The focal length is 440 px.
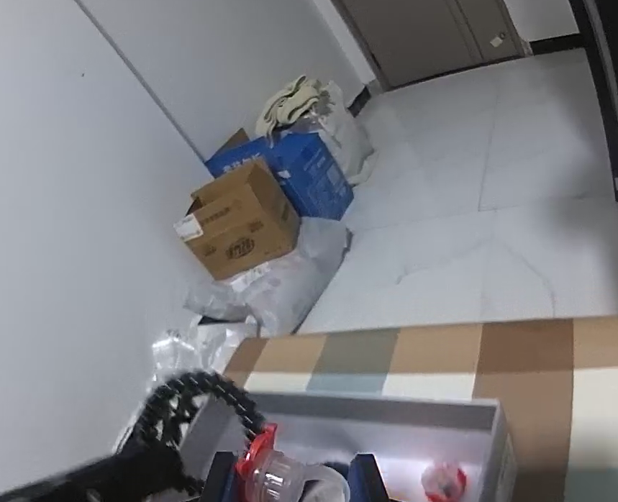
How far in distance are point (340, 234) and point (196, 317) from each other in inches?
18.47

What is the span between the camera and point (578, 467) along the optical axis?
171 mm

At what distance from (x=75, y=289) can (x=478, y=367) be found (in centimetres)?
98.1

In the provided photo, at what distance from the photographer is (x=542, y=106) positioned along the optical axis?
1.444m

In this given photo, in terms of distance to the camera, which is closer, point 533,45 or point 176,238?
point 176,238

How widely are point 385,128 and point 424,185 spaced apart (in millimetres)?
673

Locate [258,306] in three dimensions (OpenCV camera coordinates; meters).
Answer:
(-0.123, 0.133, 1.074)

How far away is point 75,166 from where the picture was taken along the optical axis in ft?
3.345

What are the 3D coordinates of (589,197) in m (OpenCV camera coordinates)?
(0.689, -0.171, 0.945)

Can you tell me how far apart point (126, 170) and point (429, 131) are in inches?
44.60

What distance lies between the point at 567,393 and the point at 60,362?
3.367 ft

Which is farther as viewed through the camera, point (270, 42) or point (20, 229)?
point (270, 42)

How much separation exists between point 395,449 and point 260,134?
1.359 m

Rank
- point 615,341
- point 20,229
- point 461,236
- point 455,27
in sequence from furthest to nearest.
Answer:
1. point 455,27
2. point 461,236
3. point 20,229
4. point 615,341

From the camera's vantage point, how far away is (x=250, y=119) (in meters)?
1.605

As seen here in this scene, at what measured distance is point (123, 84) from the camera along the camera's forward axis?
1169 millimetres

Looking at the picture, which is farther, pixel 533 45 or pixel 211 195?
pixel 533 45

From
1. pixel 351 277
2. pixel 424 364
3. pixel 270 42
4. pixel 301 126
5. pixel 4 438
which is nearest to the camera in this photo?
pixel 424 364

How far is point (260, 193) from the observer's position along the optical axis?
1.117 meters

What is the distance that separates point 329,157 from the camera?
1436 millimetres

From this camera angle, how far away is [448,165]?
139.6 cm

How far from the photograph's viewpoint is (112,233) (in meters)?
1.079

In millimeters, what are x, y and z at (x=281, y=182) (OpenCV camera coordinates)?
(-77, -201, 1283)
